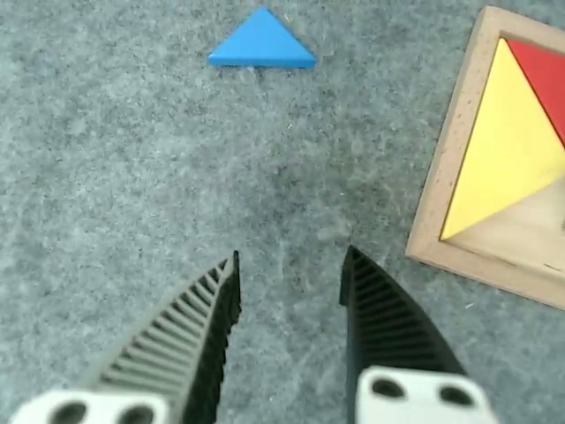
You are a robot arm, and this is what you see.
Question: So how far away from us is point (x=156, y=363) in this picture?
A) 8 centimetres
B) 13 centimetres
Answer: A)

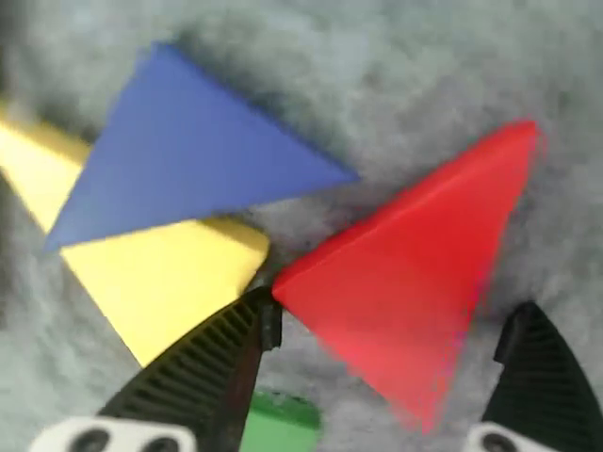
Question: So how far away from us is the red triangle at (x=415, y=282) in this picture?
A) 11 centimetres
B) 17 centimetres
C) 28 centimetres
Answer: A)

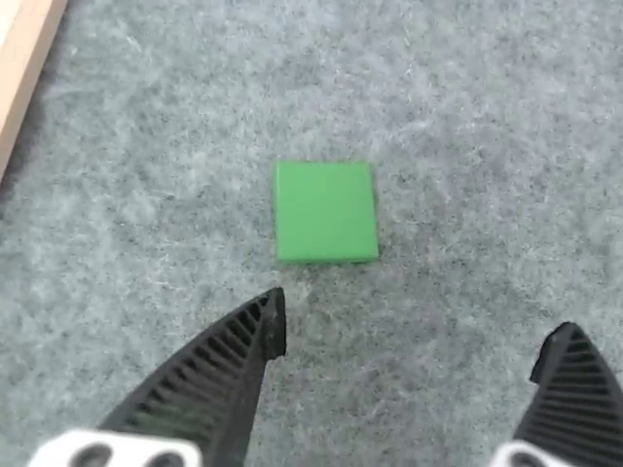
Question: So how far away from us is the green square at (x=325, y=211) in this picture?
A) 16 centimetres
B) 30 centimetres
Answer: A)

